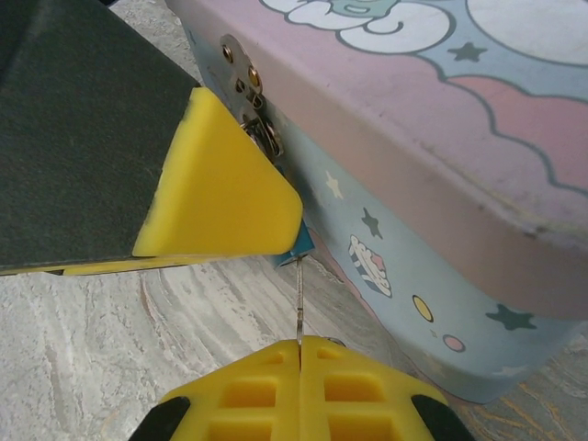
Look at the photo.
Operator: Need depth of the key at (299,304) from the camera. Report lengths in cm. Round it. Don't use digits.
Robot: sixteen centimetres
Operator: Need depth of the padlock at (300,244) from the camera. Report lengths in cm. Round it. Don't use digits.
Robot: nine centimetres
Operator: Need depth of the box at (432,184) from the camera. Report lengths in cm. Round it. Don't use digits.
Robot: five centimetres
Operator: Need depth of pixel (231,218) from the camera. Report lengths in cm. Round it. Don't use digits.
Robot: seven centimetres
